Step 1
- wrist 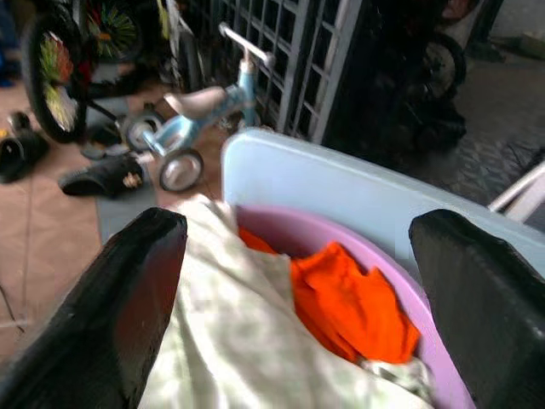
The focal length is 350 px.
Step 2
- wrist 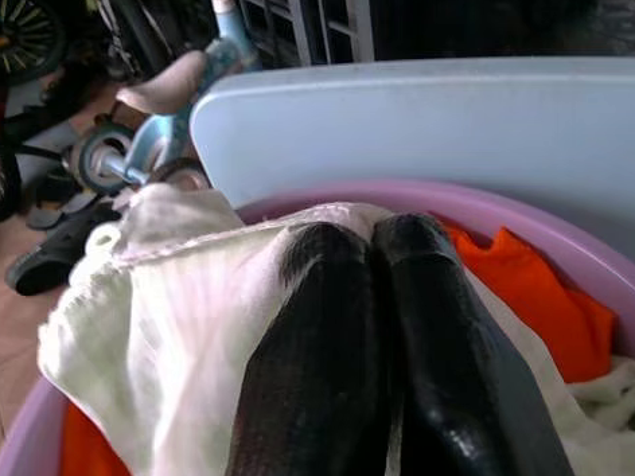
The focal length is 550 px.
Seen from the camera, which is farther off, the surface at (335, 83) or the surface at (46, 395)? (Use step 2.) The surface at (335, 83).
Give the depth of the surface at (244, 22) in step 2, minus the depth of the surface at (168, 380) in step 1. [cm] 100.3 centimetres.
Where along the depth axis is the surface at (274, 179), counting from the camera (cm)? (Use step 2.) About 38.2 centimetres.
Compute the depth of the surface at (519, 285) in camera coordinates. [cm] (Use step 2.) About 29.3 centimetres.
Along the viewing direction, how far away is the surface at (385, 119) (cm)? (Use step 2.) About 33.5 centimetres.
